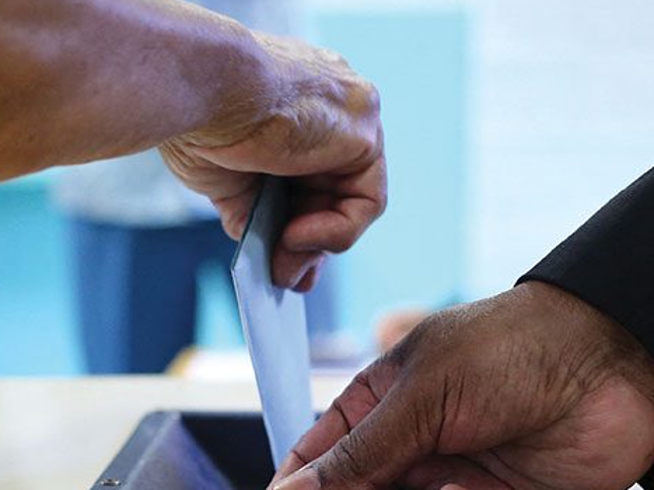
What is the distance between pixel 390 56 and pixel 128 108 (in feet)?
9.57

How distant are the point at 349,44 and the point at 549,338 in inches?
112

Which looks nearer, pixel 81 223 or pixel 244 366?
pixel 244 366

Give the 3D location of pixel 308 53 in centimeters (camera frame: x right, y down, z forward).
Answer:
(-1, -12, 80)

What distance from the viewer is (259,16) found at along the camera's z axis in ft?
7.24

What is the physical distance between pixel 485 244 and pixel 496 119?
0.34 meters

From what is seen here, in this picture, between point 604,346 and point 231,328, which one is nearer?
point 604,346

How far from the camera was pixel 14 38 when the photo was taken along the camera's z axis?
0.50 metres

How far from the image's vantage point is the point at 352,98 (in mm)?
811

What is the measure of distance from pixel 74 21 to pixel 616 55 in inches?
121

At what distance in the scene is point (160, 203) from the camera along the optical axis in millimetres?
2153

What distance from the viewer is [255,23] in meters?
2.21

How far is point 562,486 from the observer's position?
2.12 ft

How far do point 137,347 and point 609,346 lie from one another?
1663 millimetres

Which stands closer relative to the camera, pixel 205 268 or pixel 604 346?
pixel 604 346

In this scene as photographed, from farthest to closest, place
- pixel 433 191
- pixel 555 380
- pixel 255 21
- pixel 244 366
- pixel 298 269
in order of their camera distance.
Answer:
pixel 433 191, pixel 255 21, pixel 244 366, pixel 298 269, pixel 555 380

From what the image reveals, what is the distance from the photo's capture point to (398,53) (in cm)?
343

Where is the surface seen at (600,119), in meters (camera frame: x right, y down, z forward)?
(0.74, -0.34, 3.43)

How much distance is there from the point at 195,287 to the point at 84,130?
5.67 ft

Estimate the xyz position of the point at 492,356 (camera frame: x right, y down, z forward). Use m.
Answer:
(0.08, 0.06, 0.64)

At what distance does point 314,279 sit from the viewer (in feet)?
2.79

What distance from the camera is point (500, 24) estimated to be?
11.2 feet

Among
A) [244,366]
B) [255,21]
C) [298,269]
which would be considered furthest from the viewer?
[255,21]
